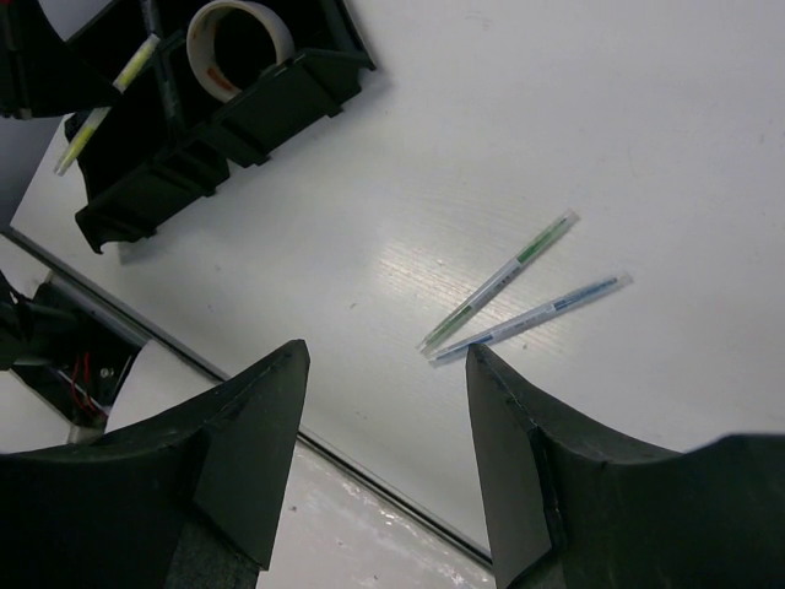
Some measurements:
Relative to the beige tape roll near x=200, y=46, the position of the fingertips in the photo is lower.
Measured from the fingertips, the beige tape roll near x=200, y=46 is 40.6 cm away.
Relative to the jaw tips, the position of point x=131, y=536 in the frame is lower.
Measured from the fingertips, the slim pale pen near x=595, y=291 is 22.8 cm away.
